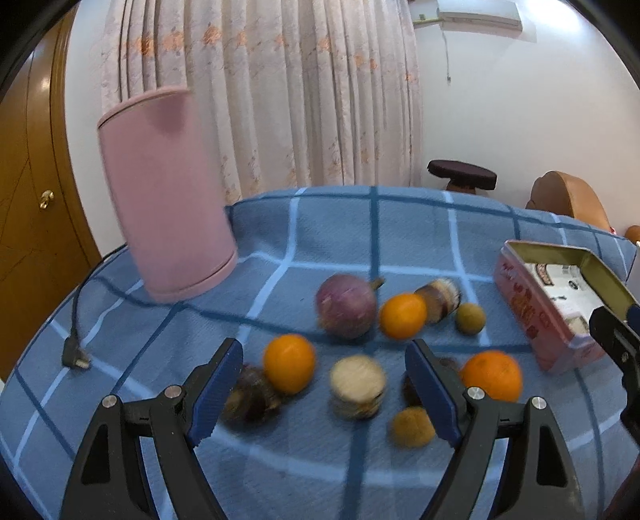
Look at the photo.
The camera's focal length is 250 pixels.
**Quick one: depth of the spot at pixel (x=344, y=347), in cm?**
18.7 cm

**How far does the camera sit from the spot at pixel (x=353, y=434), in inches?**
5.1 in

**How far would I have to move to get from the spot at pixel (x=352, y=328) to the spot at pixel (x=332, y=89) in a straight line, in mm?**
1321 mm

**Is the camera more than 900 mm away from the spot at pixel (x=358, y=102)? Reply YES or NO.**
YES

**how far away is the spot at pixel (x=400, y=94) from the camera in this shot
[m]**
1.579 m

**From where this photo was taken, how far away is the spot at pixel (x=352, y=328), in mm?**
174 mm

